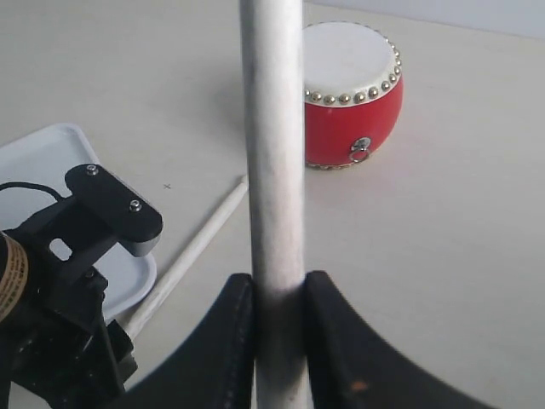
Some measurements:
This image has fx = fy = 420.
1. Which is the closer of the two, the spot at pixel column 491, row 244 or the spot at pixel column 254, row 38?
the spot at pixel column 254, row 38
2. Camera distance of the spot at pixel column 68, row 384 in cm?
roughly 24.3 cm
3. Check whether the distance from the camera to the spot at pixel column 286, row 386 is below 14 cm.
yes
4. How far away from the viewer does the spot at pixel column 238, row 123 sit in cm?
roughly 49.9 cm
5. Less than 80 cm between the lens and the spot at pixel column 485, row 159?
yes
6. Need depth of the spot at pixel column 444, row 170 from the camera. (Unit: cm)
roughly 44.0 cm
